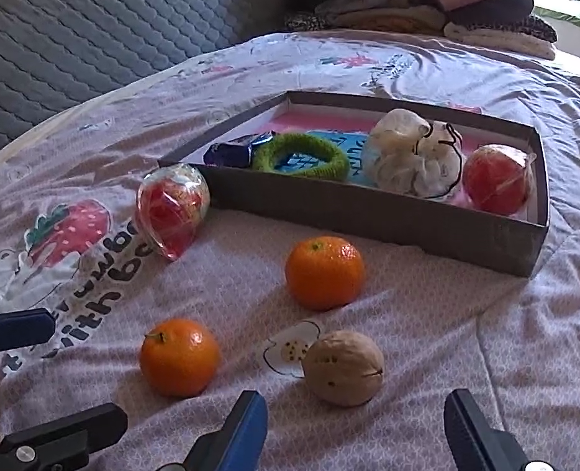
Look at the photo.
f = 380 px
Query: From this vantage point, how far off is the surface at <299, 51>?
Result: Around 81.5 centimeters
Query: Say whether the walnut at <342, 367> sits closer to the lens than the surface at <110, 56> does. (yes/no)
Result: Yes
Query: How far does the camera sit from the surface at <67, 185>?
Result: Around 40.0 centimeters
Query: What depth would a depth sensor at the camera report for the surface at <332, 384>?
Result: Around 14.7 centimeters
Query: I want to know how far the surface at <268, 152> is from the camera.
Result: Around 30.7 centimeters
